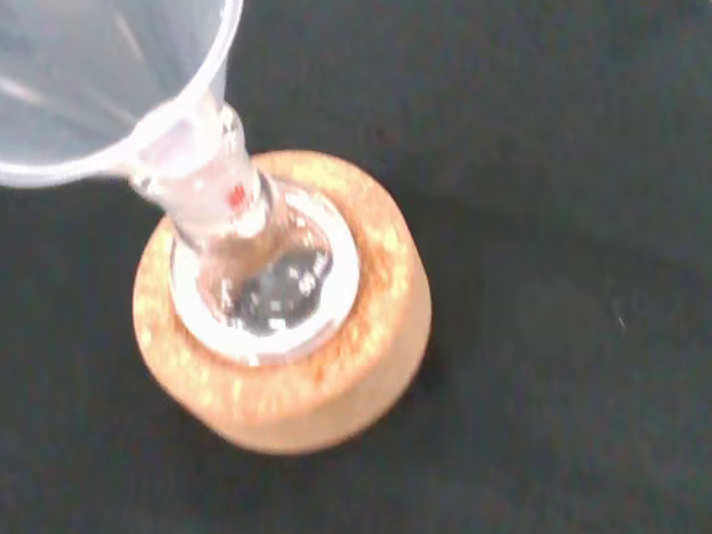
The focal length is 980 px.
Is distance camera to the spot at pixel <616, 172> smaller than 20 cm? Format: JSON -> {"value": false}
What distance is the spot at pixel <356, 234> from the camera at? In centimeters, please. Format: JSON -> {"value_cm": 26.1}
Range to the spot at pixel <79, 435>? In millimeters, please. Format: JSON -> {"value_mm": 294}
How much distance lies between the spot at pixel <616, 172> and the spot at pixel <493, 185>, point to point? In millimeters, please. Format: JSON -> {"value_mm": 37}
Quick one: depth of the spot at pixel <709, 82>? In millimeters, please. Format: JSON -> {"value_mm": 297}
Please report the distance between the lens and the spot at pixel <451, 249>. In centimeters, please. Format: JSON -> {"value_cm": 29.2}
